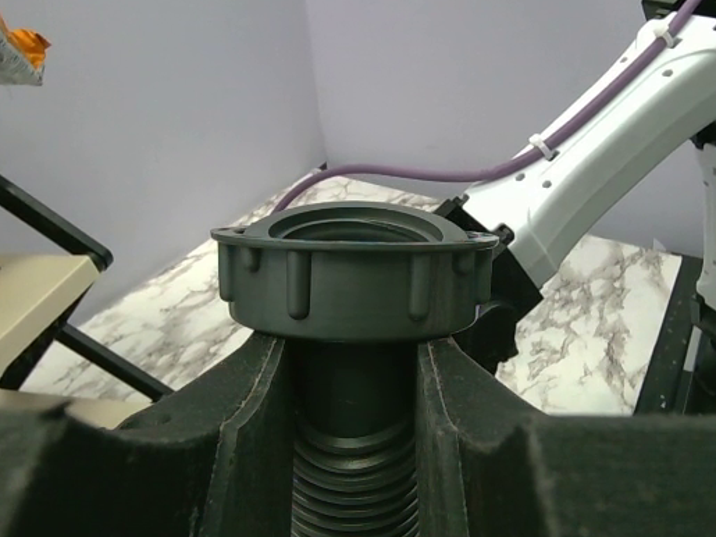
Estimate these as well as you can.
> Estimate the depth separation of point column 178, row 160 relative to point column 216, row 412. (Unit: centimetres)
79.0
> depth of point column 663, row 148
(Unit: centimetres)
32.0
> How far away does point column 103, row 413 sit from the point where this was shot, in centimetres?
61.6
> What's the front-to-back distance from point column 369, row 18 to point column 341, row 110, relative to the camera, in centimetres?
15.1
> Tell me the distance from the viewpoint to point column 120, row 536. (Unit: centimetres)
4.5
